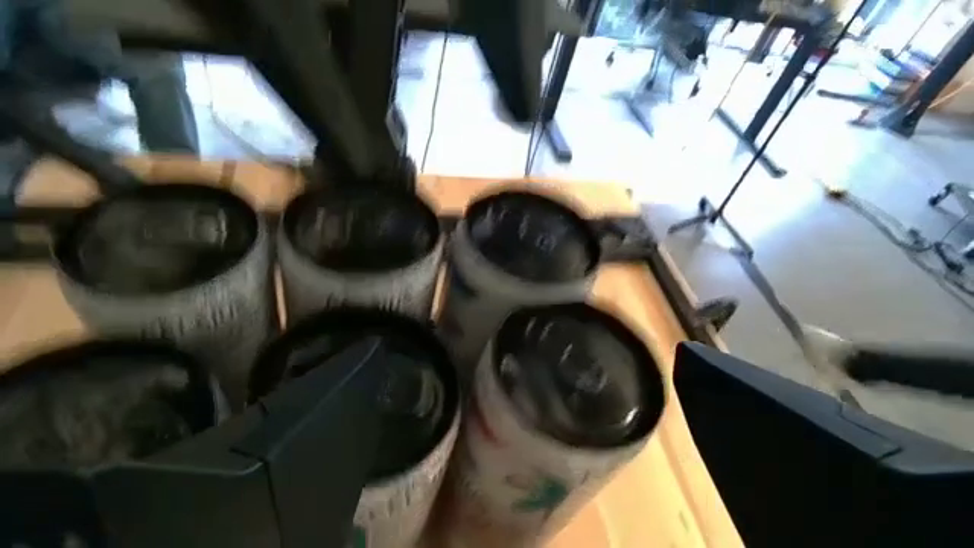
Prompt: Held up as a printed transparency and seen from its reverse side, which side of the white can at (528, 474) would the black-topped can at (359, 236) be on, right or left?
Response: Right

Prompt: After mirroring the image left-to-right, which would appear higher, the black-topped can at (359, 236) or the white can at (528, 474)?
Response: The black-topped can

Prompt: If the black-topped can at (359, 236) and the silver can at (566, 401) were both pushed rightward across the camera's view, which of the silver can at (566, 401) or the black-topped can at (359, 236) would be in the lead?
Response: The silver can

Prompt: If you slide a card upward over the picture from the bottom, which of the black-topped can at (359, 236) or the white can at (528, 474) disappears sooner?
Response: The white can

